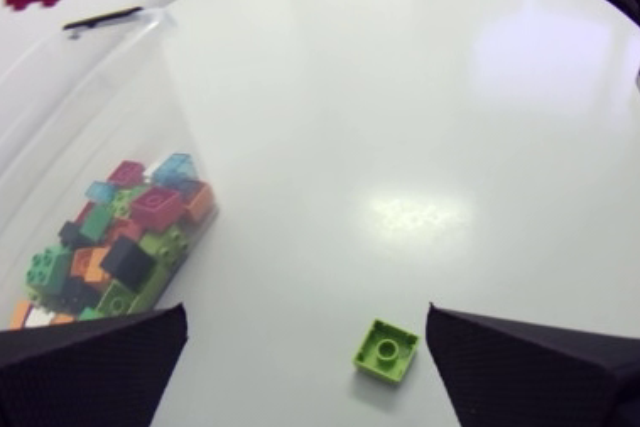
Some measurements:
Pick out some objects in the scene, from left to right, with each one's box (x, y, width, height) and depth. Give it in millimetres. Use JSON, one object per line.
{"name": "lime green toy brick", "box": [25, 245, 48, 54], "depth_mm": 179}
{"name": "black toy brick", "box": [59, 221, 34, 29], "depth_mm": 189}
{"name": "orange toy brick", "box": [69, 248, 24, 29], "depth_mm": 203}
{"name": "lime green toy brick", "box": [81, 204, 32, 39], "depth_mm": 209}
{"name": "translucent blue toy brick", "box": [84, 181, 33, 23], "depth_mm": 204}
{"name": "orange toy brick", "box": [84, 246, 27, 44], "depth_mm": 219}
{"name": "lime green toy brick", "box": [96, 280, 41, 37], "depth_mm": 247}
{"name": "black toy brick", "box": [100, 236, 57, 56], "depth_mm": 244}
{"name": "lime green toy brick", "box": [110, 184, 40, 34], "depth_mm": 223}
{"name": "lime green toy brick", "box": [128, 263, 44, 51], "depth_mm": 283}
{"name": "lime green toy brick", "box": [138, 224, 49, 46], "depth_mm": 286}
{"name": "translucent blue toy brick", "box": [152, 154, 46, 35], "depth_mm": 269}
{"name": "orange toy brick", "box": [186, 182, 28, 41], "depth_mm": 310}
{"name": "lime green toy brick", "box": [355, 321, 64, 62], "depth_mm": 227}

